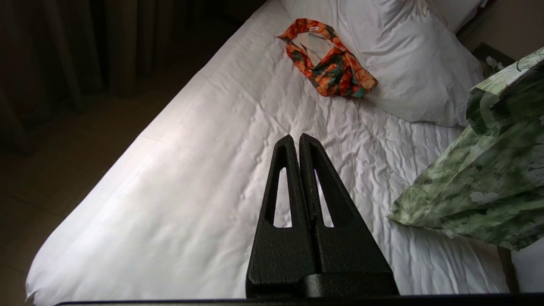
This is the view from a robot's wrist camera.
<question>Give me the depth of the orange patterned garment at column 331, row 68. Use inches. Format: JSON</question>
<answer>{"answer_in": 41.5}</answer>
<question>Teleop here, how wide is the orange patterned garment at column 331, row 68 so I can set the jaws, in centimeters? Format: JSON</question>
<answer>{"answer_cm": 20.2}</answer>
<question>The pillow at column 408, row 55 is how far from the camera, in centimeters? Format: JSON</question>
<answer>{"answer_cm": 106.4}</answer>
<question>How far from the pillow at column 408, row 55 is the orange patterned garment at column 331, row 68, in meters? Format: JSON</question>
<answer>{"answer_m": 0.309}</answer>
